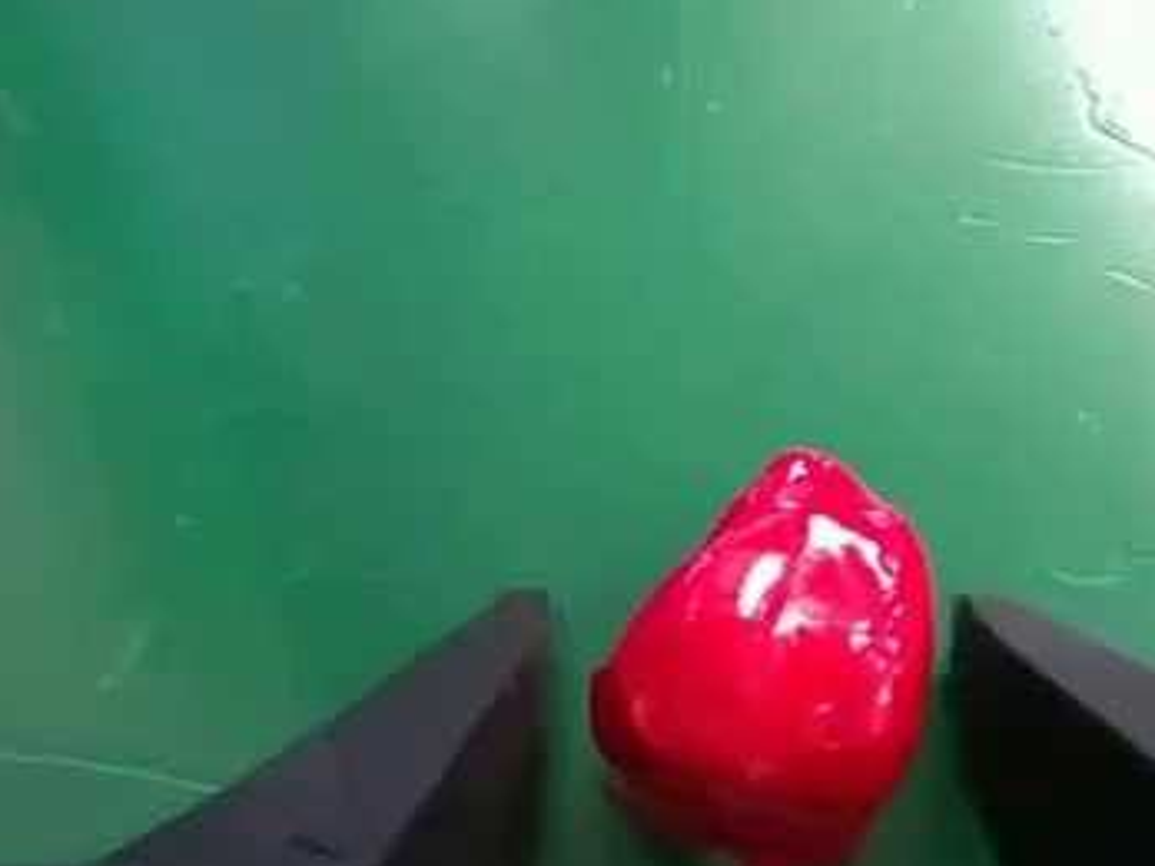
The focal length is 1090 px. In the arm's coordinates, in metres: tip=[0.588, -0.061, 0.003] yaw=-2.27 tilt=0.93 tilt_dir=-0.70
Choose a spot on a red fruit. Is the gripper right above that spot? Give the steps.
Red fruit: pixel (774, 668)
Spot straight below the gripper: (787, 662)
Offset right in the picture ≈ -0.004 m
Offset up in the picture ≈ -0.011 m
Picture right, in the arm's axes = (cos(yaw), sin(yaw)) = (cos(-2.27), sin(-2.27)) = (-0.644, -0.765)
Picture up, in the arm's axes = (-sin(yaw), cos(yaw)) = (0.765, -0.644)
Move = offset right × picture right + offset up × picture up = -0.004 × (-0.644, -0.765) + (-0.011) × (0.765, -0.644) = (-0.006, 0.010) m
New position = tip + move = (0.588, -0.061) + (-0.006, 0.010) = (0.582, -0.051) m
Distance to move = √((-0.006)² + 0.010²) = 0.012 m
Lined up (within 0.02 m)? 0.012 < 0.02, so yes
